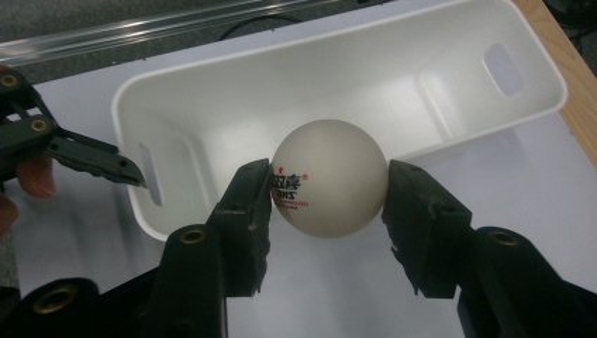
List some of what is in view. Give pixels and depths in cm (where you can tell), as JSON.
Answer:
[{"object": "ping-pong ball", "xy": [328, 175]}, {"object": "bin", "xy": [338, 90], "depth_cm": 28.2}]

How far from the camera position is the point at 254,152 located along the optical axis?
0.27 m

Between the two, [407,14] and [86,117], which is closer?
[407,14]

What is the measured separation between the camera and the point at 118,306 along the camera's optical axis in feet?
0.20

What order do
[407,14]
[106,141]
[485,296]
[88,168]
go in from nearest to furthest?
1. [485,296]
2. [88,168]
3. [407,14]
4. [106,141]

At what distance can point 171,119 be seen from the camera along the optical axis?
0.23 m

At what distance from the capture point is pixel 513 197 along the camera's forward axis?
0.923ft

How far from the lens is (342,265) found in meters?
0.25

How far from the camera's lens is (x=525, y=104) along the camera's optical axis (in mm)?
224

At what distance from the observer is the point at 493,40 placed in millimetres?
236

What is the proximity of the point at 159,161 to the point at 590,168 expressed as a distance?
1.289 feet

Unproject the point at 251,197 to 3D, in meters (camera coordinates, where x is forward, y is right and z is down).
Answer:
(0.077, -0.012, 0.007)

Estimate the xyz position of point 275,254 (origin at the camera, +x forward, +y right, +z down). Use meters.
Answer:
(0.247, -0.018, 0.069)

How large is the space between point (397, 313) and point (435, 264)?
198mm

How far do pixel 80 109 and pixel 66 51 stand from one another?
1063 mm

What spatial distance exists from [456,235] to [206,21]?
125.2 cm

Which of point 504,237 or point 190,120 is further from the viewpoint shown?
point 190,120

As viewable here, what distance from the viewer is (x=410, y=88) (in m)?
0.30
